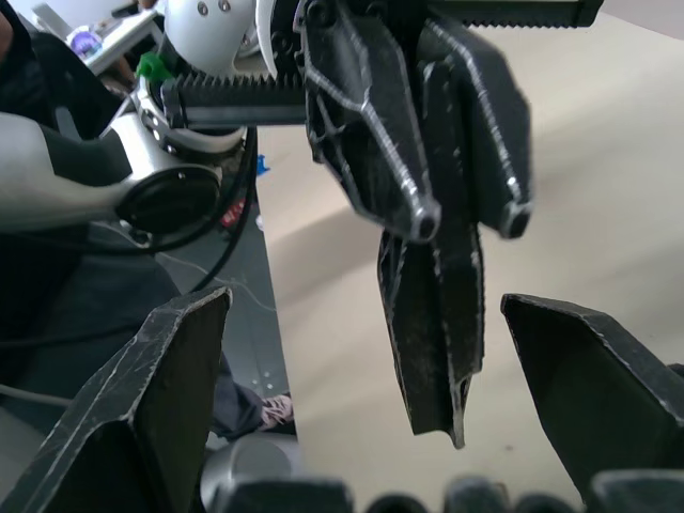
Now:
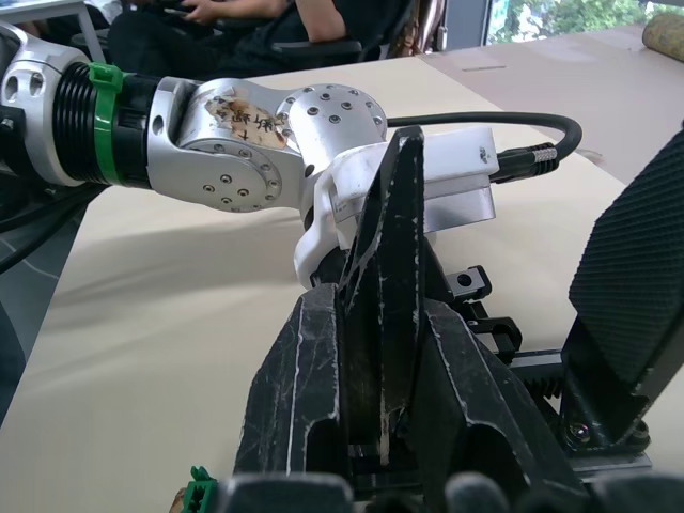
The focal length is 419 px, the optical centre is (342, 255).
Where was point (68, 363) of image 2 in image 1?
[329, 393]
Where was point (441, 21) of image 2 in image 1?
out of view
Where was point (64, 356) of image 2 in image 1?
[322, 387]
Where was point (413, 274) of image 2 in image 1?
on the gripper
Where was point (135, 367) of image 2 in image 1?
[379, 389]
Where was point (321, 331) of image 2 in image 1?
on the gripper
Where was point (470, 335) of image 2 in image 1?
on the gripper
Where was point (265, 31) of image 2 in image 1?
out of view
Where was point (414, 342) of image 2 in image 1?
on the gripper
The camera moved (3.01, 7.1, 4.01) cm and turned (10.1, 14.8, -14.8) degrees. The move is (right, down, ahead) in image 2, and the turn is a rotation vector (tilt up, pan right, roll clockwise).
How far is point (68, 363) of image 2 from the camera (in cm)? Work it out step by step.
Match in image 1: (329, 393)
Lens distortion: small
Corrected for the turn = (329, 393) rotated by (-10.1, -14.8, 14.8) degrees = (161, 467)
Parallax in y = 467 - 363 = 104 px
Pixels from centre = 467 - 255 = 212 px
Depth = (focal length * move down - pixels from centre * move ahead) / parallax = (419 * 7.1 - 212 * 4.01) / 104 = (2974.9 - 850.12) / 104 = 2124.78 / 104 = 20.4 cm
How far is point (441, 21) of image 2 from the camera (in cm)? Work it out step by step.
Match in image 1: out of view, so can't triangulate
Depth by eye ~ 116.4 cm
